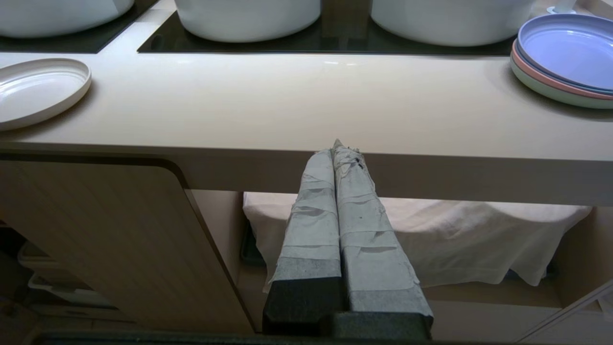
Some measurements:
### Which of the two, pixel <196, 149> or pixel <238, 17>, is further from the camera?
pixel <238, 17>

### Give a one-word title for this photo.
Countertop

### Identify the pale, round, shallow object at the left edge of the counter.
It is a white plate.

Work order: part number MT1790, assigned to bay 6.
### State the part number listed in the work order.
MT1790

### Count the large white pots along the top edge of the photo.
Three

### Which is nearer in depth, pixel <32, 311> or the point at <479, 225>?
The point at <479, 225> is closest.

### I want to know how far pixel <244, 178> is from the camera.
The camera is 438 millimeters from pixel <244, 178>.

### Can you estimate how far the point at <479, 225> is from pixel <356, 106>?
Somewhere around 411 millimeters.

